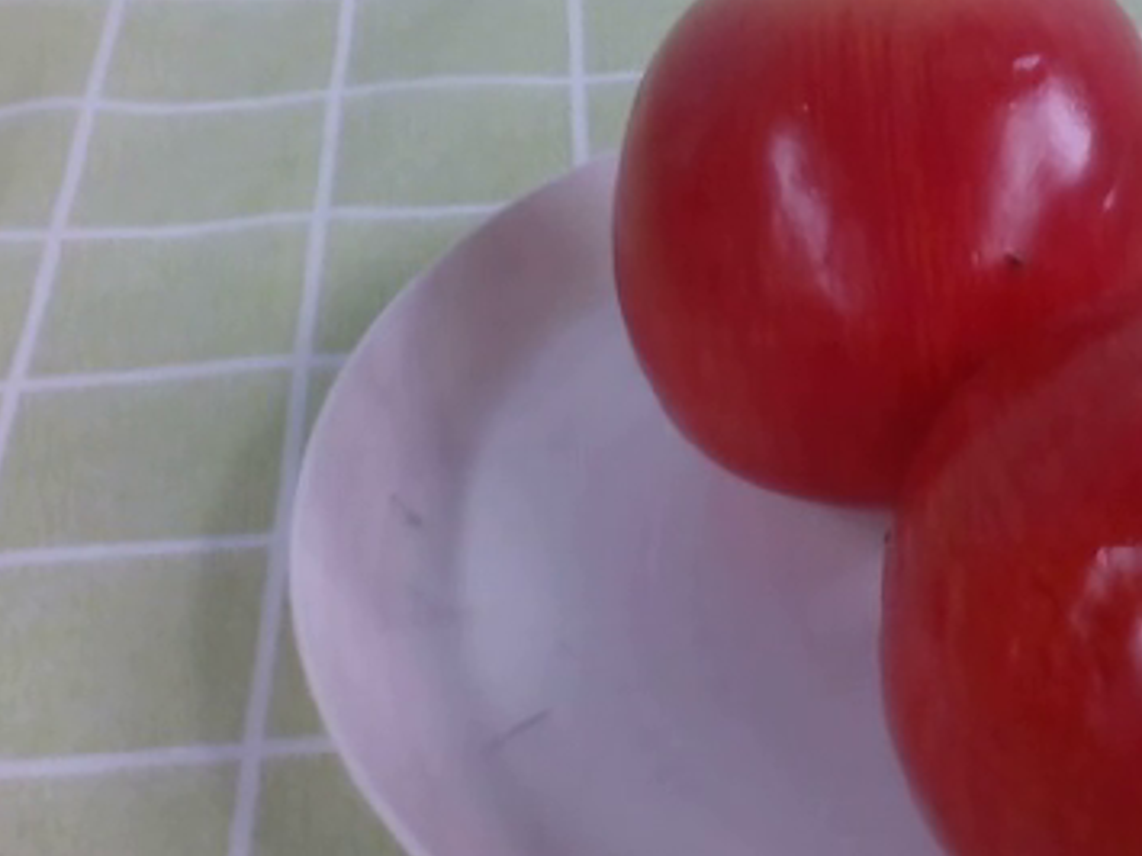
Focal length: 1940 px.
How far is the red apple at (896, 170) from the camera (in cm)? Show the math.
Physical size ≈ 7.7 cm
Edge pixels: (640, 361), (1118, 6)
Size in pixels = √((1118 - 640)² + (361 - 6)²) = 595 px
Depth = focal length × physical size / size in pixels = 1940 × 7.7 / 595 = 25.1 cm
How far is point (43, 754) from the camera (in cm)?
26.9
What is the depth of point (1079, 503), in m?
0.19
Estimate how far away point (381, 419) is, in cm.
29.4
